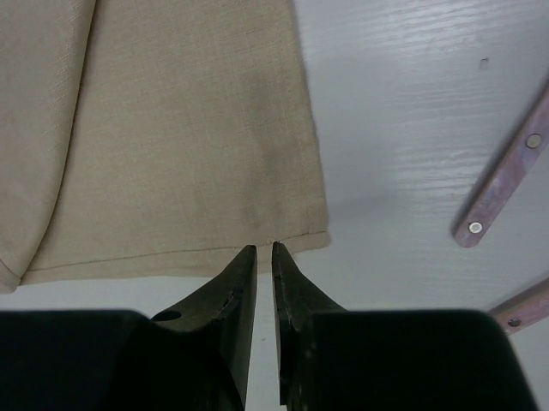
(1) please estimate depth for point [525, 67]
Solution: Point [525, 67] has a depth from the camera of 5.7in.
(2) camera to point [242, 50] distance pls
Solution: The distance between the lens and point [242, 50] is 6.5in.
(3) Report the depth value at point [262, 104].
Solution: By my estimate, point [262, 104] is 6.8in from the camera.
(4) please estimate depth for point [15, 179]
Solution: From where the picture was taken, point [15, 179] is about 8.6in away.
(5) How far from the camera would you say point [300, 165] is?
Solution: The scene depth at point [300, 165] is 7.1in.
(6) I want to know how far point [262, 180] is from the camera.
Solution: The depth of point [262, 180] is 7.4in.
